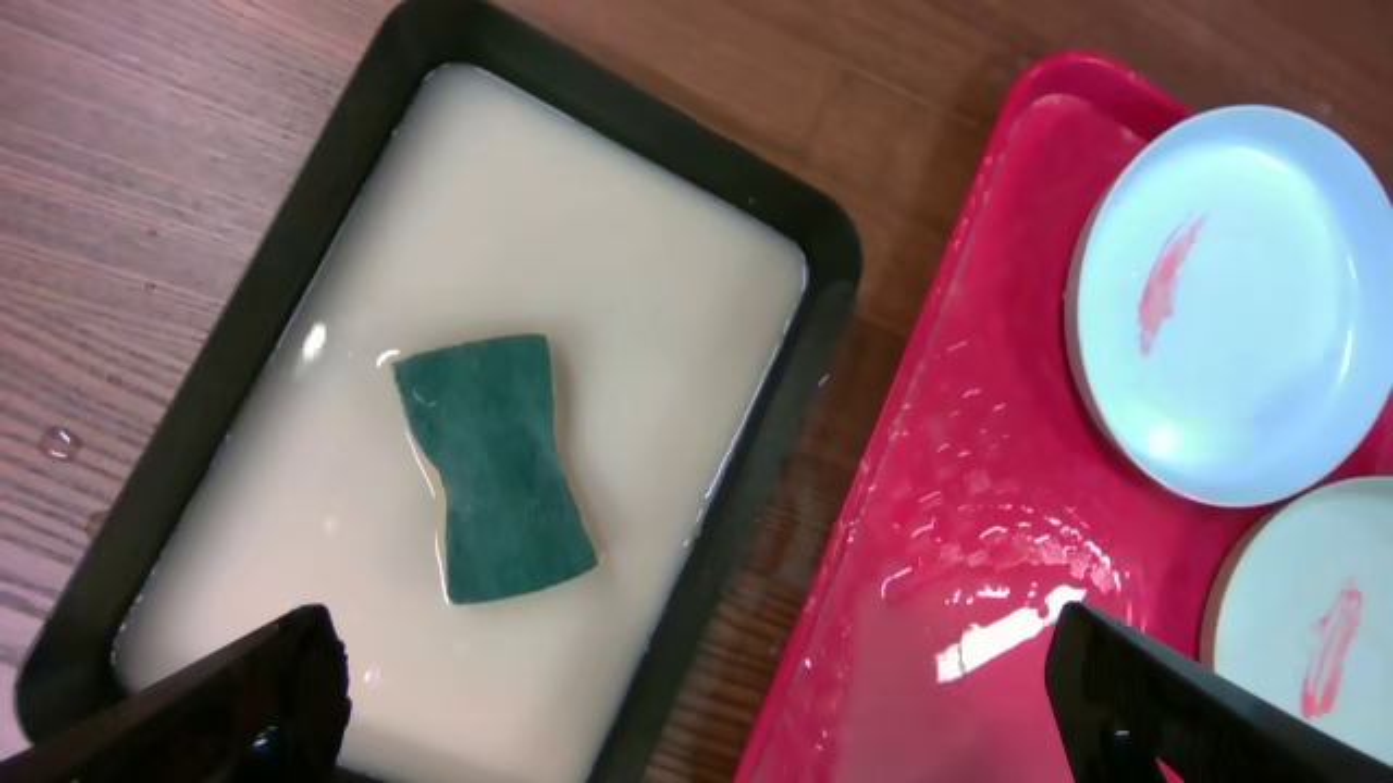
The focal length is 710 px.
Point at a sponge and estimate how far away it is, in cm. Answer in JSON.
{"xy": [495, 466], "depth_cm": 25.0}
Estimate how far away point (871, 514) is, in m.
0.30
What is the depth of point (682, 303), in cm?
28.6
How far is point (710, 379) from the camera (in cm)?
28.8
